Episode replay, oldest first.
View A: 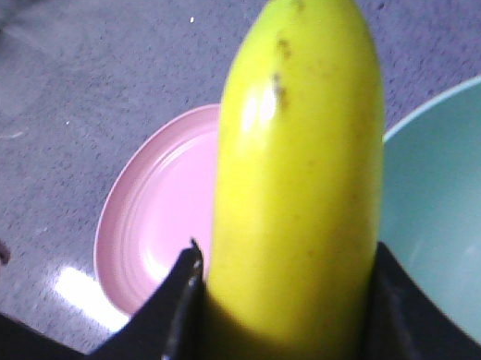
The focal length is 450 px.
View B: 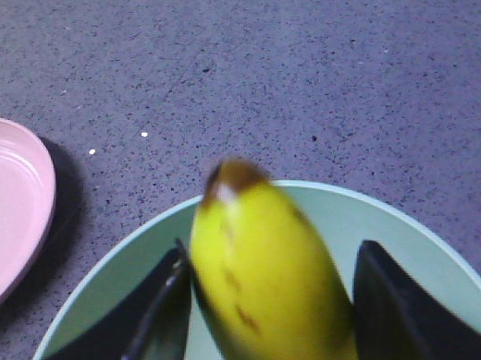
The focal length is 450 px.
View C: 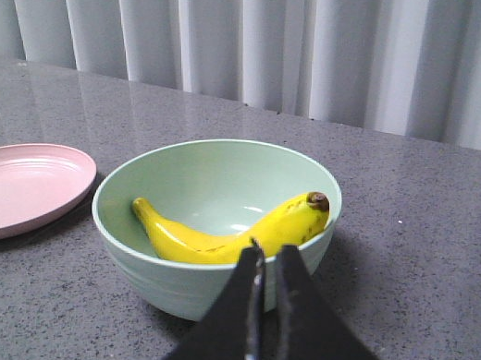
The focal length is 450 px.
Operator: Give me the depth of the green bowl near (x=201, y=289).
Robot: 29.5 cm.
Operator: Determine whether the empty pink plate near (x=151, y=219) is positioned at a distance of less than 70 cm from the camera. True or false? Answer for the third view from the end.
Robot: True.
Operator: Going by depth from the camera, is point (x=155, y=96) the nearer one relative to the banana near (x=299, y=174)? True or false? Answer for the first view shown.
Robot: False.
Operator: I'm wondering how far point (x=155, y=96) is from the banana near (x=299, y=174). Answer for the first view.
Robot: 50.2 cm.
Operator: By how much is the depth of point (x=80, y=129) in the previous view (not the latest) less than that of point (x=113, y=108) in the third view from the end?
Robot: 20.9 cm.
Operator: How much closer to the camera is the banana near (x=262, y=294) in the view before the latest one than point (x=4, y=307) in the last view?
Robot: 29.3 cm.
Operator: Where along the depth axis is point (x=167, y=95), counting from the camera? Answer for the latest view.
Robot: 86.9 cm.
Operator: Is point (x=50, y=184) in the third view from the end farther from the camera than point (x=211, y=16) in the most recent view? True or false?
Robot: False.
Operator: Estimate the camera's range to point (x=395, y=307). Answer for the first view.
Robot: 8.1 cm.
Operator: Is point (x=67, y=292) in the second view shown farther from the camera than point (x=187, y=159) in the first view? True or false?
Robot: False.
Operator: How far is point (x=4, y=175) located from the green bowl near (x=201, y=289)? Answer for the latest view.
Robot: 38.7 cm.
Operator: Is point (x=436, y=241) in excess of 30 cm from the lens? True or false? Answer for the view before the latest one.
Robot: False.
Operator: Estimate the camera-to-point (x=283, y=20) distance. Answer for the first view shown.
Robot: 8.5 cm.
